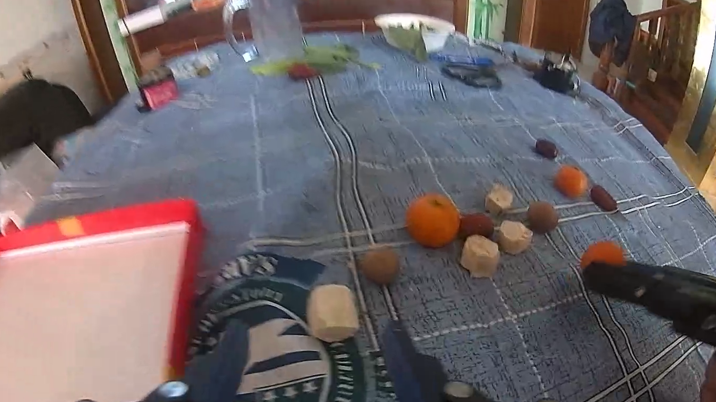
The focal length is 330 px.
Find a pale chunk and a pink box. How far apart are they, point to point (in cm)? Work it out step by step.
Pale chunk: at (333, 312), depth ≈ 15.9 cm
Pink box: at (157, 93), depth ≈ 38.5 cm
Offset across the image ≈ 34.0 cm
Depth offset = 38.5 - 15.9 = 22.6 cm
Straight-line distance = sqrt(offset across the image^2 + depth offset^2) = sqrt(34.0^2 + 22.6^2) = 40.8 cm
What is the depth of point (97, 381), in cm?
14.4
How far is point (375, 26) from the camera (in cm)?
83.0
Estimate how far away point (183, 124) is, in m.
0.353
